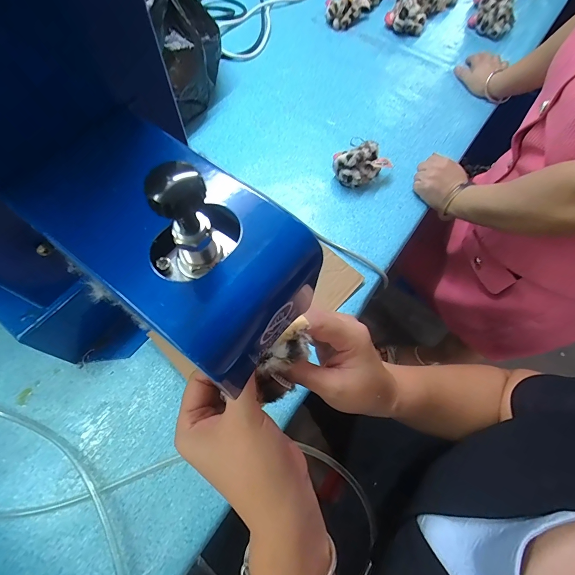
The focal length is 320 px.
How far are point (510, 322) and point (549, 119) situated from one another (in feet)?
1.082

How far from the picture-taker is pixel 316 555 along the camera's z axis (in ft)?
0.730

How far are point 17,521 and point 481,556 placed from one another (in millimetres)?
448

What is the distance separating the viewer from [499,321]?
587mm

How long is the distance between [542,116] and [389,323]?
91.8 centimetres

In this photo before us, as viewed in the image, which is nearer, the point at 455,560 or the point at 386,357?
the point at 455,560

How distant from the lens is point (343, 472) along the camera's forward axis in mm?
372

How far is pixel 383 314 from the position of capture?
1239 millimetres

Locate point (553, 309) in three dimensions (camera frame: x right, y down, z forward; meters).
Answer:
(0.409, 0.034, 0.486)

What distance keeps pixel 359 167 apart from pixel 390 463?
0.478 meters

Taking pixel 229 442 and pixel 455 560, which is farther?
pixel 455 560

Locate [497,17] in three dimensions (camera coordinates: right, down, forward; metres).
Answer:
(0.528, -0.677, 0.792)

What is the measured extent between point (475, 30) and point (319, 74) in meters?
0.477

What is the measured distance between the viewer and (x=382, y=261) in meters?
0.481

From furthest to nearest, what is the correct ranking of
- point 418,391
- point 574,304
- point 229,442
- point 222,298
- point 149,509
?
point 574,304
point 149,509
point 418,391
point 229,442
point 222,298

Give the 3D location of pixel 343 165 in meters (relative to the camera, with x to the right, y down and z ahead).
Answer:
(0.091, -0.198, 0.512)

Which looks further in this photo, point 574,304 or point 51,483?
point 574,304

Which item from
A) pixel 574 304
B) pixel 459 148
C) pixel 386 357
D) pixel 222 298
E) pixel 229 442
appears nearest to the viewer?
pixel 222 298

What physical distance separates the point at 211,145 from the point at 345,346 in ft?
1.643

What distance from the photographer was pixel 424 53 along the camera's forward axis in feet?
2.477

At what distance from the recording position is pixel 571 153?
0.360 meters

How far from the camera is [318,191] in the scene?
0.537m

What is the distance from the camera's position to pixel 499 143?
747 millimetres
